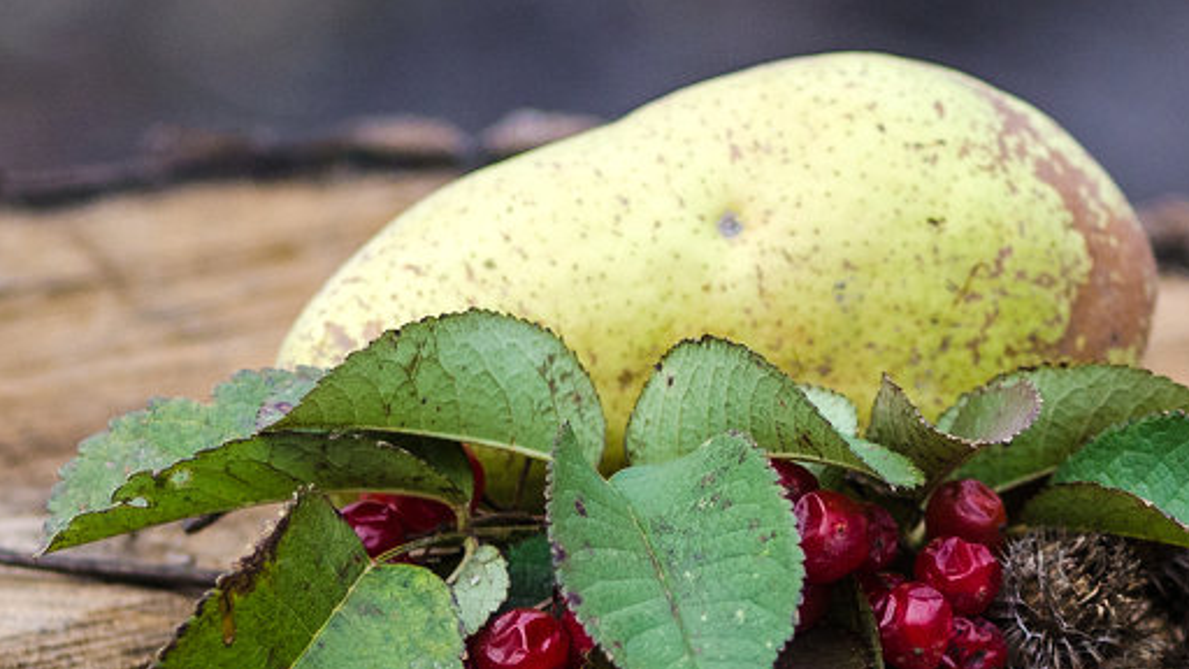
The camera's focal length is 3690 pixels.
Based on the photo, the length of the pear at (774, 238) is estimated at 10.3 cm.
